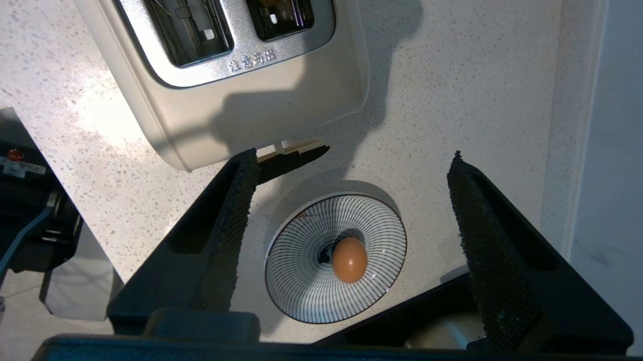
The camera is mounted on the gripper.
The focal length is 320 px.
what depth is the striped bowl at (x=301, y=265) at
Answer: roughly 16 in
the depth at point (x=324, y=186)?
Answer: roughly 15 in
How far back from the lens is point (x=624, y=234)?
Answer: roughly 18 in
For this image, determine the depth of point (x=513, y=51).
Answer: roughly 16 in
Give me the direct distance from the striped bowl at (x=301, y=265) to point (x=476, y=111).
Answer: roughly 12 in
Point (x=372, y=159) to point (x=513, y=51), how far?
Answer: roughly 9 in
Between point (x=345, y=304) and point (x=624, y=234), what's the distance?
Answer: roughly 16 in
